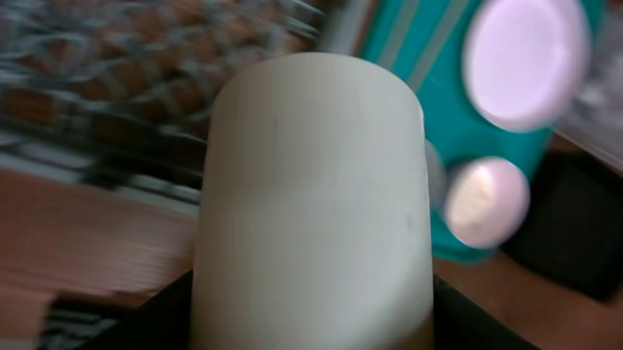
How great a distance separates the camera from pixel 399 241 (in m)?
0.072

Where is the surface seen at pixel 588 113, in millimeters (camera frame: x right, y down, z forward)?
(390, -89, 442)

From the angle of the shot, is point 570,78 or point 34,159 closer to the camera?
point 34,159

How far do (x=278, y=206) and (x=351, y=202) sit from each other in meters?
0.016

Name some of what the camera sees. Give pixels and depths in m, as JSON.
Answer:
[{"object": "cup", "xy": [311, 194], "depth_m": 0.067}]

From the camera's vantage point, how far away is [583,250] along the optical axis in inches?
21.28

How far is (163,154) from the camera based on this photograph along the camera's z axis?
33.0 centimetres

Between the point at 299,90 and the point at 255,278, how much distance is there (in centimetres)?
4.2

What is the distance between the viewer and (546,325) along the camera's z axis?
1.855ft

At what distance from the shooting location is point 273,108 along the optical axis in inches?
2.86

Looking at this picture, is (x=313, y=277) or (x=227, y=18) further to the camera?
(x=227, y=18)

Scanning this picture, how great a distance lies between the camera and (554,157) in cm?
46.1

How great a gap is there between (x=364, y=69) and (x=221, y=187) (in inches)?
1.78

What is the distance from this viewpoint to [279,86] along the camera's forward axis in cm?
7.4

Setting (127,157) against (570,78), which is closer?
(127,157)

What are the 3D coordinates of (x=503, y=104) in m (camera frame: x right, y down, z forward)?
(0.258, -0.096, 0.423)

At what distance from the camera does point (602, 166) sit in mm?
458

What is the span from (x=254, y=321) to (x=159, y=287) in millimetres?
371
